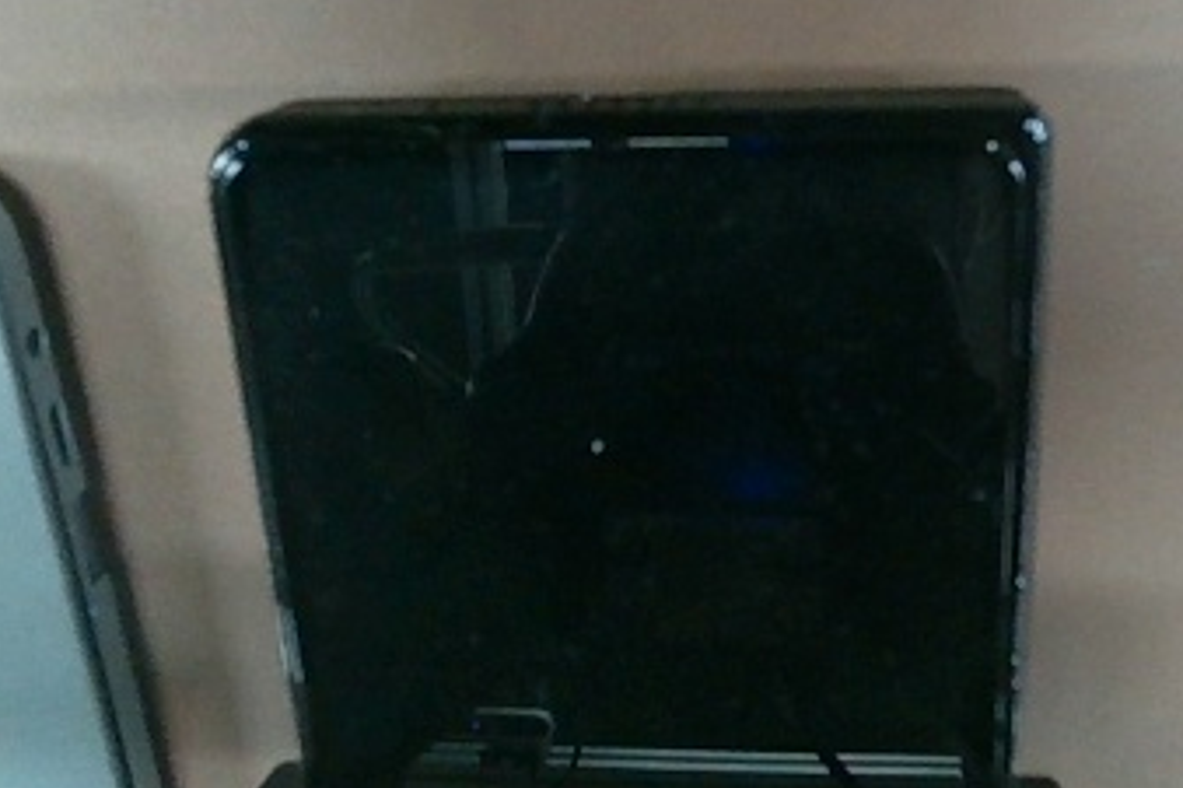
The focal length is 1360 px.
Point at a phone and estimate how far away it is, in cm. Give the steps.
Pixel: (638, 394)
Edges: (288, 628), (1020, 628)
Apparent span = 1020 - 288 = 732 px
True span ≈ 6.8 cm
Depth = focal length × true span / apparent span = 1360 × 6.8 / 732 = 12.6 cm
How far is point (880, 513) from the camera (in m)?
0.120
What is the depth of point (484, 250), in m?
0.113
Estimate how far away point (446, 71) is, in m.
0.151
